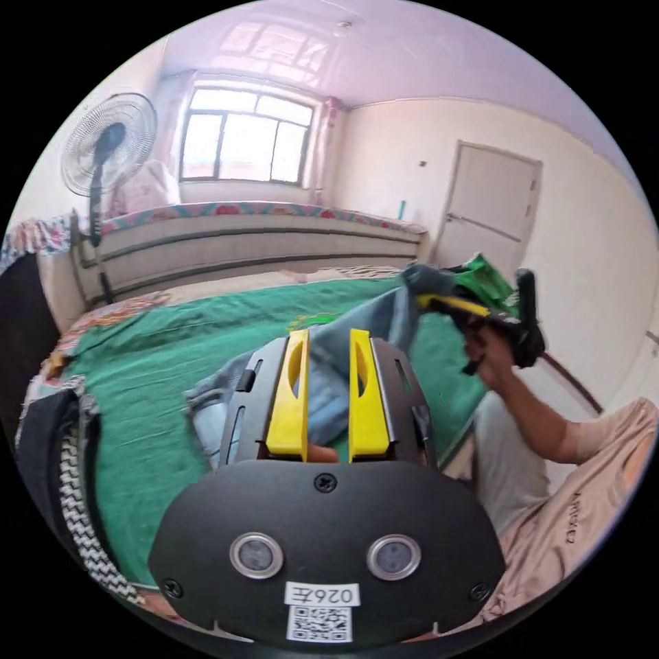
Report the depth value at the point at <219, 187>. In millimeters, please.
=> 2153 mm
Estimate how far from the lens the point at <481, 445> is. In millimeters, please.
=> 336 mm
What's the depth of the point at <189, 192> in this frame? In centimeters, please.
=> 190.3 cm
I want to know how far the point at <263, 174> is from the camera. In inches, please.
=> 98.7 in
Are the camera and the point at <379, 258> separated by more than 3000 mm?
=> no
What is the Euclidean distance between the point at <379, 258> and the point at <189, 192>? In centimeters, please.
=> 291.4 cm
